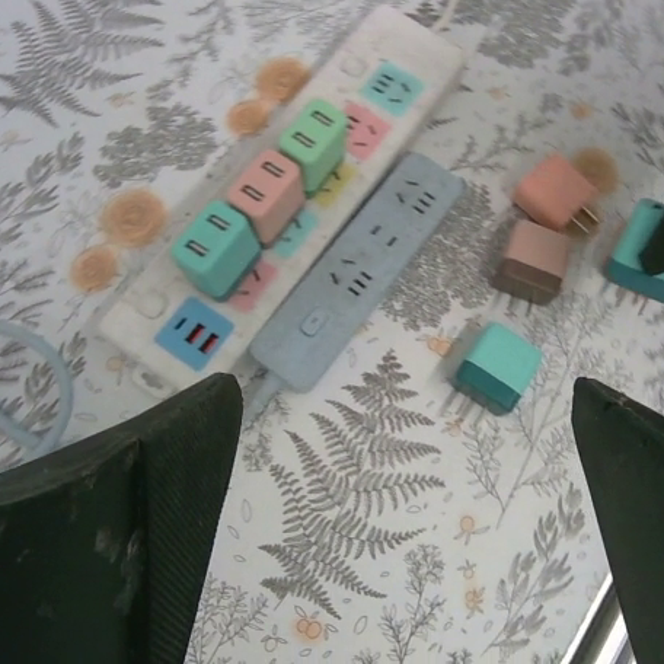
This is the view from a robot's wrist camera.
Q: Does a band rising from the image's bottom edge touch the long white power strip at (427, 45) before it touches the pale grey-blue power strip at (363, 271)?
1. no
2. yes
A: 1
Q: If a printer prints this photo starting from its top edge, which of the long white power strip at (427, 45) or the pale grey-blue power strip at (363, 271) gets printed first?
1. the pale grey-blue power strip
2. the long white power strip
A: 2
